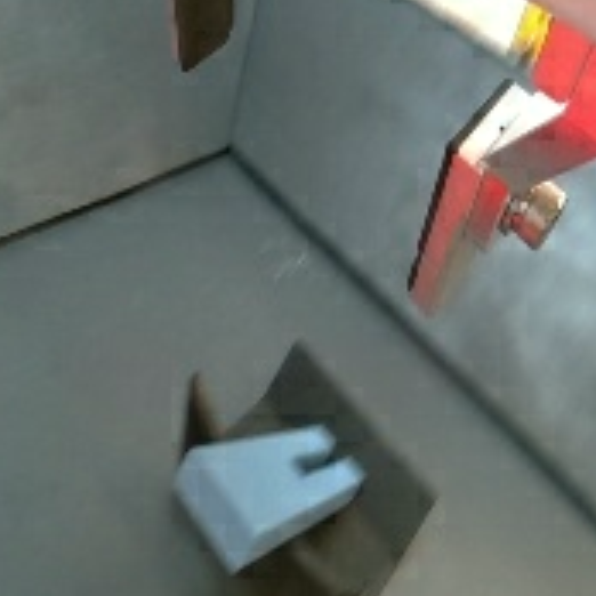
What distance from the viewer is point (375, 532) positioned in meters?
0.34

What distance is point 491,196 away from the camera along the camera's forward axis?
0.349 ft

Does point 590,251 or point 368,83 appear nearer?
point 590,251

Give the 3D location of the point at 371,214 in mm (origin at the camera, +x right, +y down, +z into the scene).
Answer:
(68, -58, 497)

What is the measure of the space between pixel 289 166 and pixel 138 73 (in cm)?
15.9

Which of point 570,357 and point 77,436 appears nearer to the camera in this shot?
point 77,436

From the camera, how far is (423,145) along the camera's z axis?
495 mm

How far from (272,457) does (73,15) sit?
34.5 cm

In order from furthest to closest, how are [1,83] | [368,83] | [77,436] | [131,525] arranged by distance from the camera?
1. [368,83]
2. [1,83]
3. [77,436]
4. [131,525]

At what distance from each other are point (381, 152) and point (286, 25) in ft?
0.53

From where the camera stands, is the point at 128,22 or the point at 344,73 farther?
the point at 344,73

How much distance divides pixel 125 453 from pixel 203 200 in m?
0.23

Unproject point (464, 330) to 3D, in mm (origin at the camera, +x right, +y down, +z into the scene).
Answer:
(138, 20, 455)

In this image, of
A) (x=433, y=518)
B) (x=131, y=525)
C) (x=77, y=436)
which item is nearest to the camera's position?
(x=131, y=525)

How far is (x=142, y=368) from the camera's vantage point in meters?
0.38

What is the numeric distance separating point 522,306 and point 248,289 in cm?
22.5

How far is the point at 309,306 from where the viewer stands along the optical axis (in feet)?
1.52

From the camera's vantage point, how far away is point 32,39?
0.42 meters

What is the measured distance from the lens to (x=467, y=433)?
1.396 ft

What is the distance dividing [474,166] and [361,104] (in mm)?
436

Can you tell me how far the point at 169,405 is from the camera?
0.37 meters

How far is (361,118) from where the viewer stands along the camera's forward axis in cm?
51.8

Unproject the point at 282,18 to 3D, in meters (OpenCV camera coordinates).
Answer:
(-0.017, -0.227, 0.567)
